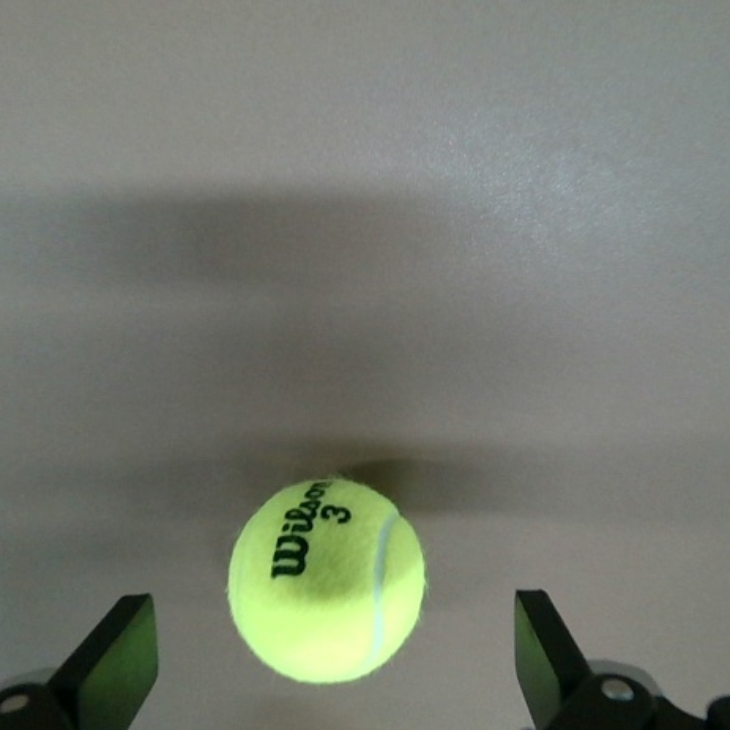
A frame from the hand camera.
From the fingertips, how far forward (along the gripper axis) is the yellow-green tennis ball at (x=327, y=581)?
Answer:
2.3 centimetres
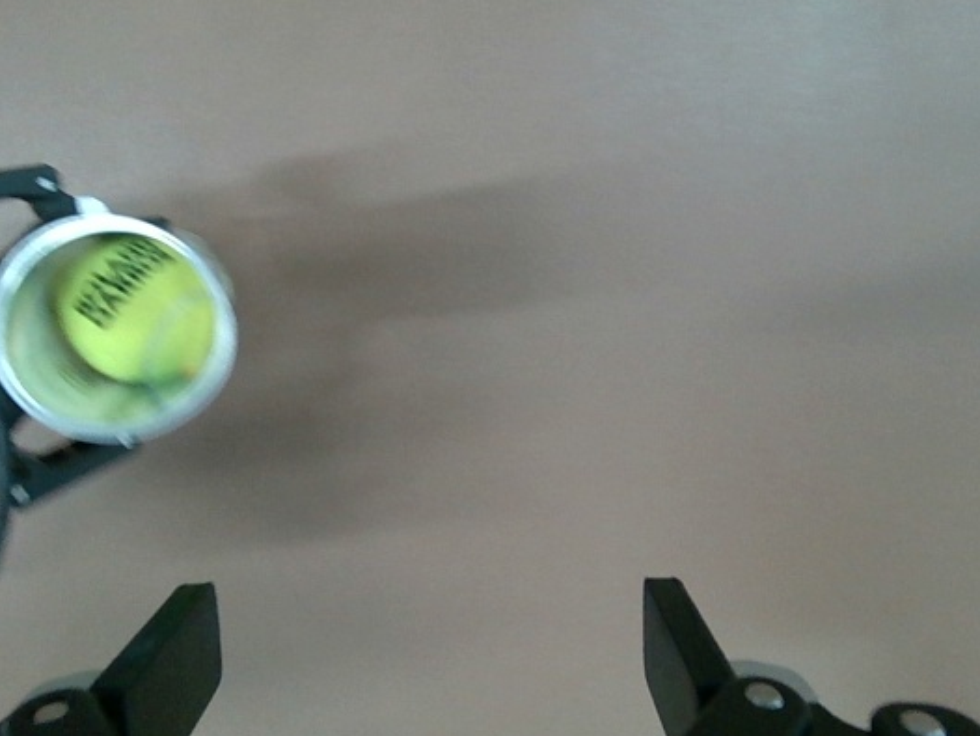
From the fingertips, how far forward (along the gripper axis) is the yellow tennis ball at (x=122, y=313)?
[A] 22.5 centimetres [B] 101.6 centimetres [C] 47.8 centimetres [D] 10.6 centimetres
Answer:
D
